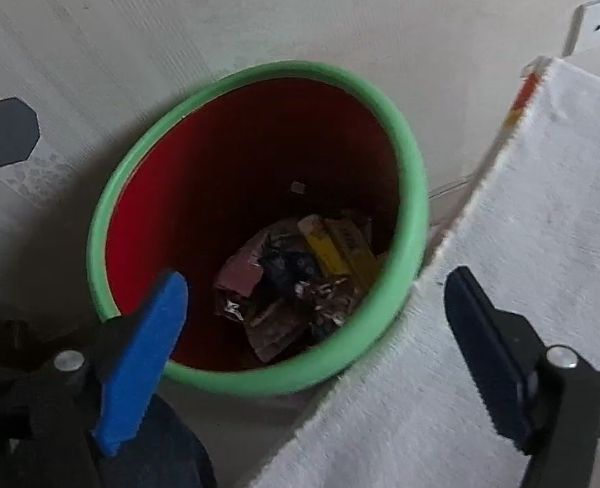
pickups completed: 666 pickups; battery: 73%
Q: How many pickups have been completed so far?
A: So far, 666 pickups have been completed.
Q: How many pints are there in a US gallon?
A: 8 pints
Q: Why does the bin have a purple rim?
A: The bin's rim is actually green, not purple.
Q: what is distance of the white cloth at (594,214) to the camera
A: Depth: 234 millimeters.
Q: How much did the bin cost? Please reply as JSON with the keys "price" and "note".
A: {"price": null, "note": "The photo can't show what the bin cost."}
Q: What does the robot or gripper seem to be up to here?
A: It seems to be reaching over a trash bin, perhaps to drop something in or pick something out, though the gripper looks empty.
